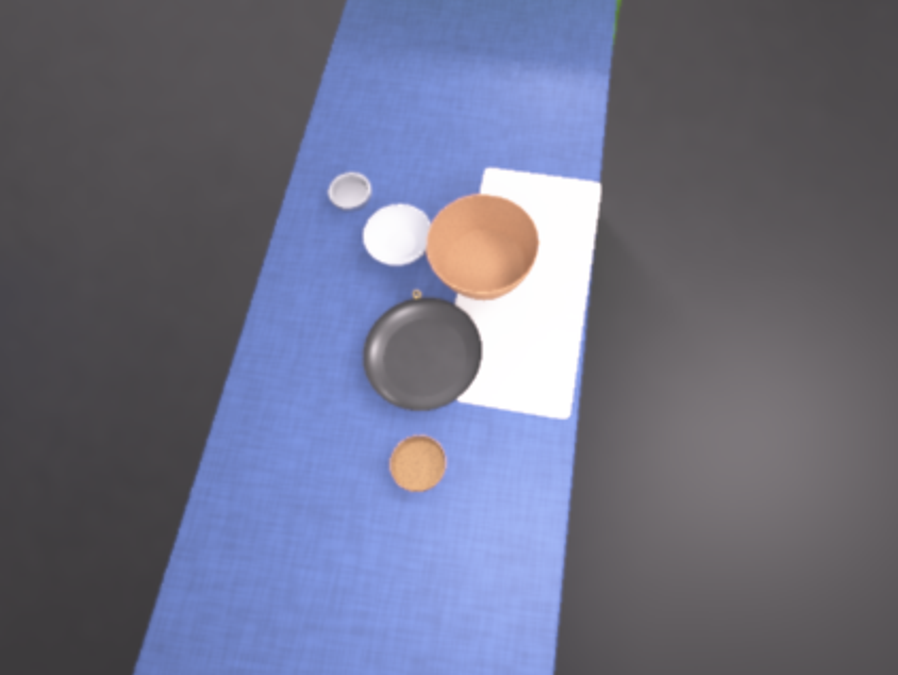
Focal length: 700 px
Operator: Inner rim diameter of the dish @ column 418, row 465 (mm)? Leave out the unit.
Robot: 80
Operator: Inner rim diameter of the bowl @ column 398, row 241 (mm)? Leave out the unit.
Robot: 111
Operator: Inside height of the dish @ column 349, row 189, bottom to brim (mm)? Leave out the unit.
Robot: 18
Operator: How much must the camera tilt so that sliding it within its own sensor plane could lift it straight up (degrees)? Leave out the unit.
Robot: 68
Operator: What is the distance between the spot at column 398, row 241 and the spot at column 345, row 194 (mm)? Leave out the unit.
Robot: 142
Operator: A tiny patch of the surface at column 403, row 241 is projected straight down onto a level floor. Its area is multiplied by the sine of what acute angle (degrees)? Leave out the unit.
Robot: 88
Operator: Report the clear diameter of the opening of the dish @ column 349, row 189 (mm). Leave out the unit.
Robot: 64
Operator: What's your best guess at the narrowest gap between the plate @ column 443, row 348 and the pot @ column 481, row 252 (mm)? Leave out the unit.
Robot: 18
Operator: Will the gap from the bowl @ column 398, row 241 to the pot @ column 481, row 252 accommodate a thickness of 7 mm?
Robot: yes
